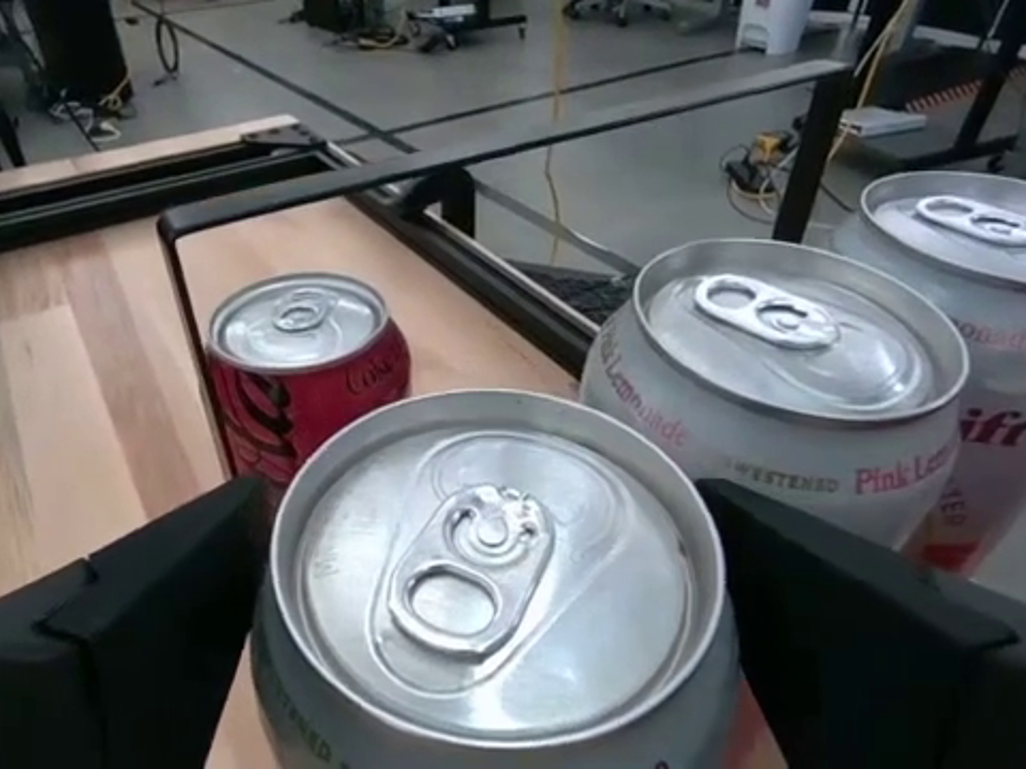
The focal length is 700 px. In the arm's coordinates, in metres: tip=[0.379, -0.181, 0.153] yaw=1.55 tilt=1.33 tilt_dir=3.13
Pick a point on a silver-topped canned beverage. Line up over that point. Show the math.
Silver-topped canned beverage: pixel (488, 565)
Where the gripper would land: (488, 504)
Error right in the image: about -0.002 m
Error up in the image: about -0.022 m
Image right, in the arm's axes = (cos(yaw), sin(yaw)) = (cos(1.55), sin(1.55)) = (0.021, 1.000)
Image up, in the arm's axes = (-sin(yaw), cos(yaw)) = (-1.000, 0.021)
Move = error right * image right + error up * image up = -0.002 * (0.021, 1.000) + (-0.022) * (-1.000, 0.021) = (0.022, -0.002) m
New position = tip + move = (0.379, -0.181) + (0.022, -0.002) = (0.401, -0.183) m
Distance to move = sqrt(0.022^2 + (-0.002)^2) = 0.022 m
Lined up already (within 0.02 m)? 0.022 >= 0.02, so no
